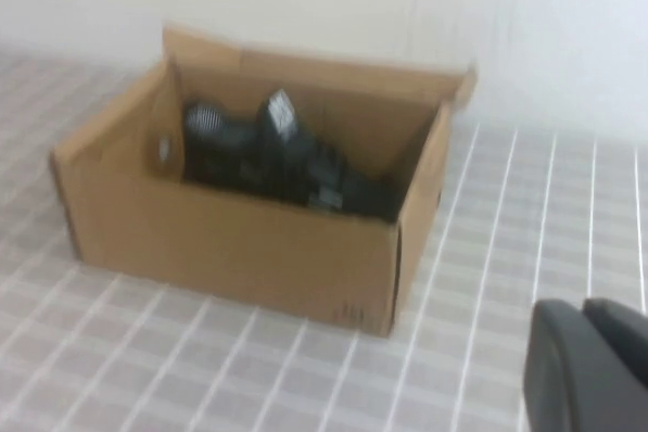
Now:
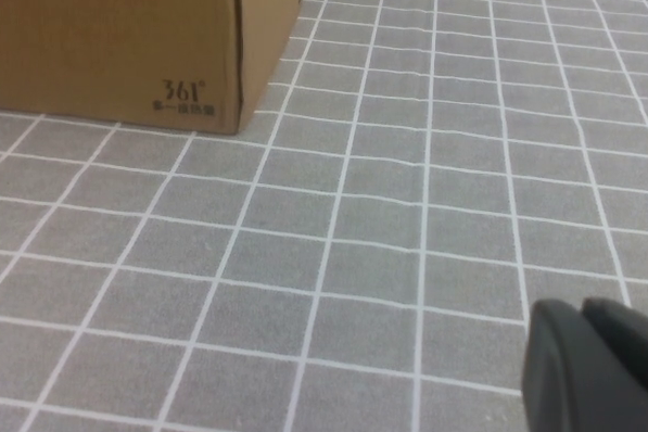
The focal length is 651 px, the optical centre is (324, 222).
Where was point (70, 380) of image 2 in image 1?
out of view
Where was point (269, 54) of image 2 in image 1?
[412, 269]
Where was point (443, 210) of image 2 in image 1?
hidden
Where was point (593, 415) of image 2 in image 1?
on the gripper
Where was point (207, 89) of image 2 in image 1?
[371, 311]
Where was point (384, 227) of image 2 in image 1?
[492, 431]
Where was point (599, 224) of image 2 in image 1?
out of view
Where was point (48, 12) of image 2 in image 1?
[273, 260]
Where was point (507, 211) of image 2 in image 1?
hidden
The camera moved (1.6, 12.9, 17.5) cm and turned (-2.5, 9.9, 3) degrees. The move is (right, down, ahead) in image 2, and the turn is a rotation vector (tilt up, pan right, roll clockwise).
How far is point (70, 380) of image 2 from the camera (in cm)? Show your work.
Same point in image 1: out of view, so can't triangulate
Estimated depth ≈ 26.1 cm
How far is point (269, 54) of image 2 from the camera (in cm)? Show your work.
Same point in image 1: (412, 269)
Lens distortion: small
Without the rotation = (412, 269) rotated by (2.5, -9.9, -3) degrees = (301, 238)
Parallax in y = 238 - 54 = 184 px
Pixels from centre = 238 - 222 = 16 px
Depth = (focal length * move down - pixels from centre * move ahead) / parallax = (651 * 12.9 - 16 * 17.5) / 184 = (8397.9 - 280) / 184 = 8117.9 / 184 = 44.1 cm
